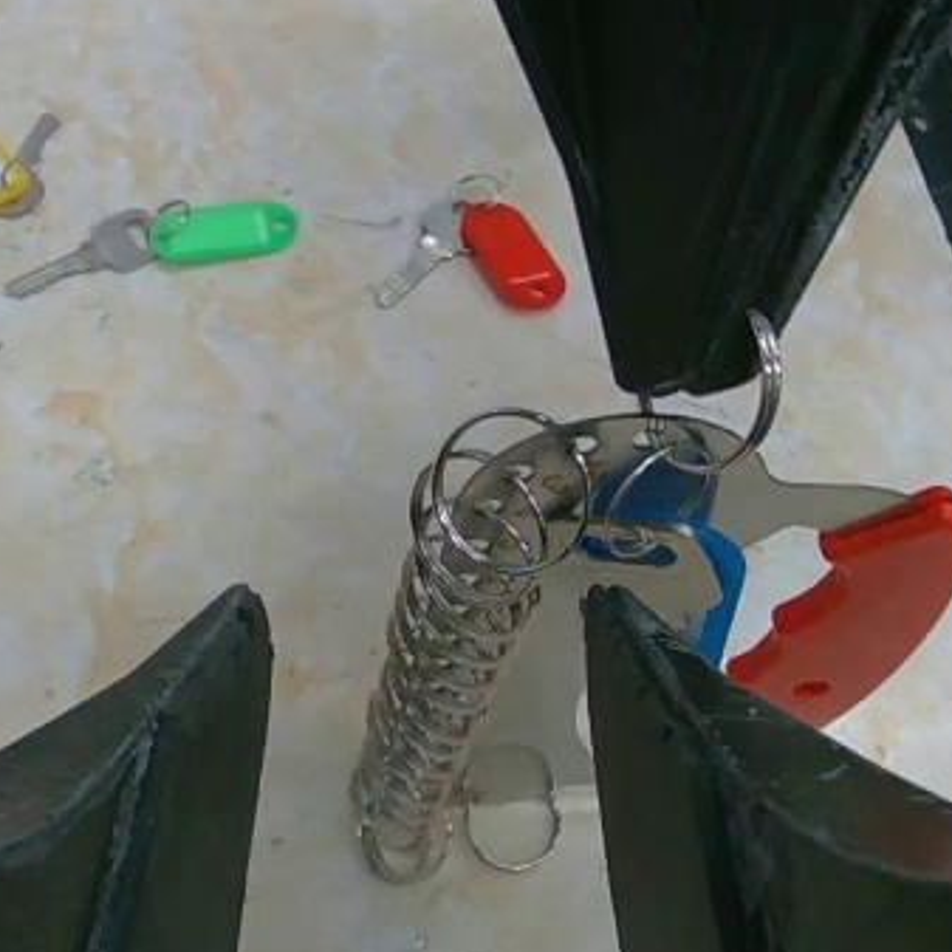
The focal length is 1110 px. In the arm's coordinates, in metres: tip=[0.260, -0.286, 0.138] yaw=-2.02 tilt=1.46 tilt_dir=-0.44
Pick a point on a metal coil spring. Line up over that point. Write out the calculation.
Metal coil spring: at (467, 600)
Going straight down, the gripper lands at: (446, 685)
Offset right in the image ≈ 0.006 m
Offset up in the image ≈ 0.004 m
Image right, in the arm's axes = (cos(yaw), sin(yaw)) = (cos(-2.02), sin(-2.02)) = (-0.434, -0.901)
Image up, in the arm's axes = (-sin(yaw), cos(yaw)) = (0.901, -0.434)
Move = offset right · image right + offset up · image up = 0.006 · (-0.434, -0.901) + 0.004 · (0.901, -0.434) = (0.001, -0.007) m
Goal = tip + move = (0.260, -0.286) + (0.001, -0.007) = (0.261, -0.293) m
Distance to move = √(0.001² + (-0.007)²) = 0.007 m
Lined up before the move (within 0.02 m)? 0.007 < 0.02, so yes
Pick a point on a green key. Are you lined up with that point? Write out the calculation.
Green key: at (227, 233)
Going straight down, the gripper lands at: (446, 685)
Offset right in the image ≈ -0.081 m
Offset up in the image ≈ 0.200 m
Image right, in the arm's axes = (cos(yaw), sin(yaw)) = (cos(-2.02), sin(-2.02)) = (-0.434, -0.901)
Image up, in the arm's axes = (-sin(yaw), cos(yaw)) = (0.901, -0.434)
Move = offset right · image right + offset up · image up = -0.081 · (-0.434, -0.901) + 0.200 · (0.901, -0.434) = (0.215, -0.014) m
Goal = tip + move = (0.260, -0.286) + (0.215, -0.014) = (0.475, -0.300) m
Distance to move = √(0.215² + (-0.014)²) = 0.215 m
Lined up (within 0.02 m)? 0.215 ≥ 0.02, so no
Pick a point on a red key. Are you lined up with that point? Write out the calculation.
Red key: at (524, 275)
Going straight down, the gripper lands at: (446, 685)
Offset right in the image ≈ 0.014 m
Offset up in the image ≈ 0.176 m
Image right, in the arm's axes = (cos(yaw), sin(yaw)) = (cos(-2.02), sin(-2.02)) = (-0.434, -0.901)
Image up, in the arm's axes = (-sin(yaw), cos(yaw)) = (0.901, -0.434)
Move = offset right · image right + offset up · image up = 0.014 · (-0.434, -0.901) + 0.176 · (0.901, -0.434) = (0.152, -0.089) m
Goal = tip + move = (0.260, -0.286) + (0.152, -0.089) = (0.412, -0.375) m
Distance to move = √(0.152² + (-0.089)²) = 0.176 m
Lined up (within 0.02 m)? 0.176 ≥ 0.02, so no
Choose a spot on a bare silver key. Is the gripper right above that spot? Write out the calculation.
Bare silver key: at (442, 221)
Going straight down, the gripper lands at: (446, 685)
Offset right in the image ≈ -0.011 m
Offset up in the image ≈ 0.205 m
Image right, in the arm's axes = (cos(yaw), sin(yaw)) = (cos(-2.02), sin(-2.02)) = (-0.434, -0.901)
Image up, in the arm's axes = (-sin(yaw), cos(yaw)) = (0.901, -0.434)
Move = offset right · image right + offset up · image up = -0.011 · (-0.434, -0.901) + 0.205 · (0.901, -0.434) = (0.189, -0.079) m
Goal = tip + move = (0.260, -0.286) + (0.189, -0.079) = (0.449, -0.365) m
Distance to move = √(0.189² + (-0.079)²) = 0.205 m
Lined up (within 0.02 m)? 0.205 ≥ 0.02, so no
